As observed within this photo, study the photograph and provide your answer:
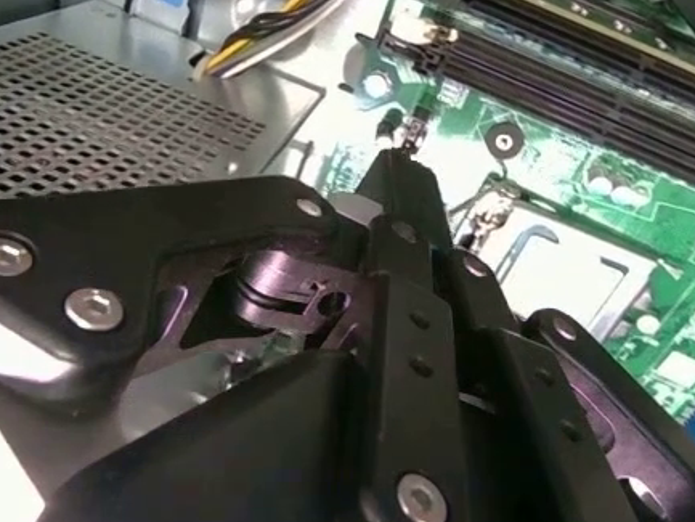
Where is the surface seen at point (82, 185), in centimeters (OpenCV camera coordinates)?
(-5.4, -1.6, 13.0)

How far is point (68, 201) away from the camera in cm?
8.5

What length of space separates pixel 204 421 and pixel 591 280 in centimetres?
16.9

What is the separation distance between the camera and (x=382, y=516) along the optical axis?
0.202 ft

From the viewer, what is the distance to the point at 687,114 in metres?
0.181

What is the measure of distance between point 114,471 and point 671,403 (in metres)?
0.227

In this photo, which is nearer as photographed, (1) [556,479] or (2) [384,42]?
(1) [556,479]

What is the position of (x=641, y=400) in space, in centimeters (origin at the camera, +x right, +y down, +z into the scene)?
(5.0, 2.4, 10.9)

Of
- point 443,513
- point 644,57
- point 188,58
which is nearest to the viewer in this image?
point 443,513

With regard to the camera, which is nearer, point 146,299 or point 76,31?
point 146,299

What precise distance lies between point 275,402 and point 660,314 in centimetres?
18.1

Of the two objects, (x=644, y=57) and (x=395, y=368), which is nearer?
(x=395, y=368)

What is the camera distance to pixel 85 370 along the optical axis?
67 millimetres

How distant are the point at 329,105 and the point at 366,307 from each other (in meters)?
0.131

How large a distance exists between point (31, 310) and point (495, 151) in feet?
0.525

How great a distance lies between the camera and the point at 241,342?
0.118 metres

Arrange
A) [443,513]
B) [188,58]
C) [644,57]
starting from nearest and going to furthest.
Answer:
[443,513] → [644,57] → [188,58]

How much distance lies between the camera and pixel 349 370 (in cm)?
8.8

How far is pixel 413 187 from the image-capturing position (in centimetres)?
14.5

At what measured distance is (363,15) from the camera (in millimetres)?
197

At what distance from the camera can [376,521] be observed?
0.201 ft

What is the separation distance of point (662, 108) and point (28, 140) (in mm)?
166

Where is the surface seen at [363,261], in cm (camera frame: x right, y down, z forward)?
(0.3, 0.0, 11.4)
